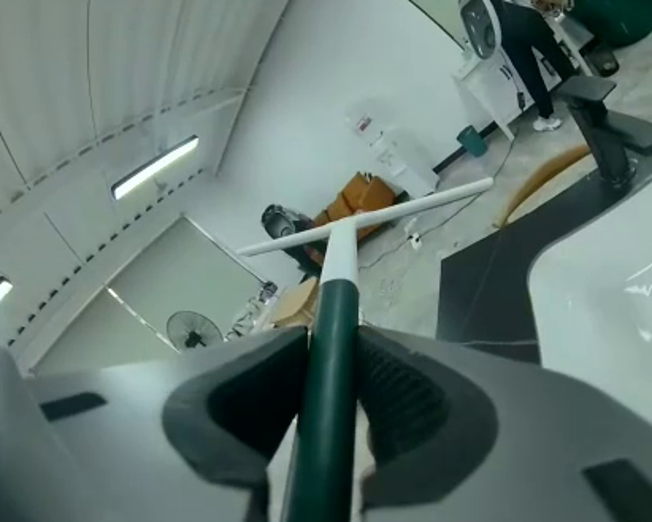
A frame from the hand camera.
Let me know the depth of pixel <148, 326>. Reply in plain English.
Pixel <148, 326> lies at roughly 122.7 inches from the camera.

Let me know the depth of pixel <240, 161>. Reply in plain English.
Pixel <240, 161> lies at roughly 142.5 inches from the camera.

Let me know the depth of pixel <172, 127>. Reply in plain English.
Pixel <172, 127> lies at roughly 78.0 inches from the camera.

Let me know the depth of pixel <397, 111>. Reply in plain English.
Pixel <397, 111> lies at roughly 86.4 inches from the camera.

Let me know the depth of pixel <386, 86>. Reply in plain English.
Pixel <386, 86> lies at roughly 80.2 inches from the camera.

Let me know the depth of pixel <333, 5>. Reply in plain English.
Pixel <333, 5> lies at roughly 61.6 inches from the camera.

